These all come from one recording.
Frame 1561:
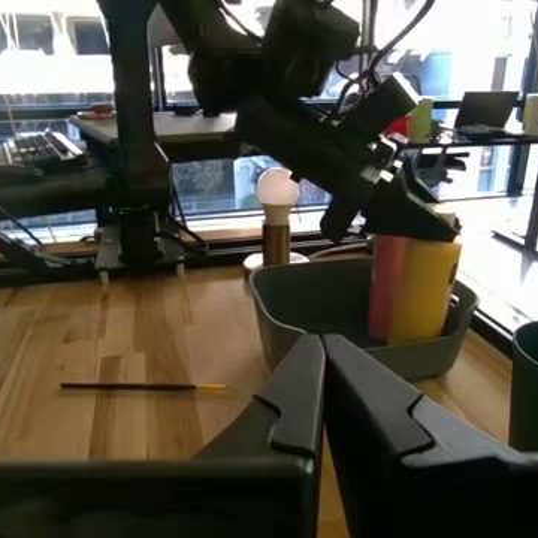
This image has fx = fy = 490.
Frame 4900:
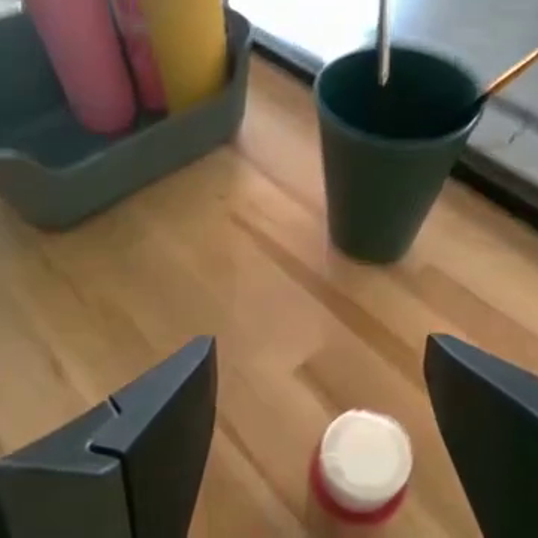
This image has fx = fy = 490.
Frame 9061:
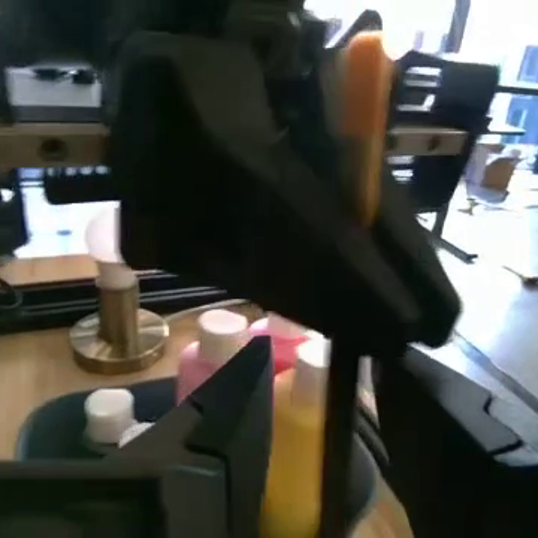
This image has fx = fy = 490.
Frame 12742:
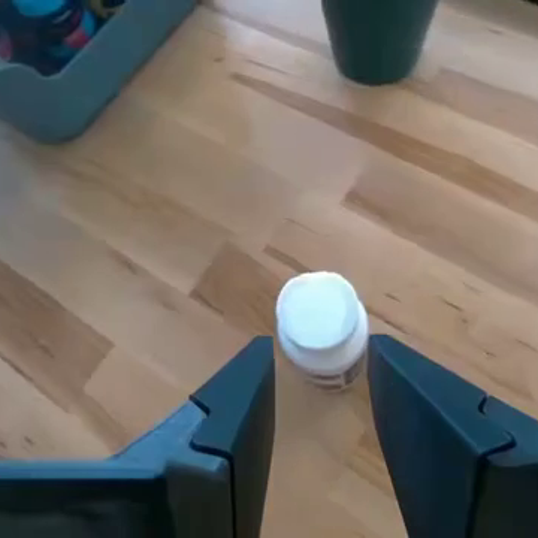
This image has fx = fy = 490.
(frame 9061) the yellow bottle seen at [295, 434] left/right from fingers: Left: 5 millimeters
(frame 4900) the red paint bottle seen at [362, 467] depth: 140 millimeters
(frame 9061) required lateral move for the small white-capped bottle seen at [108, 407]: Left
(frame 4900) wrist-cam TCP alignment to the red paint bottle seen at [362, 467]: Right: 12 millimeters, down: 48 millimeters
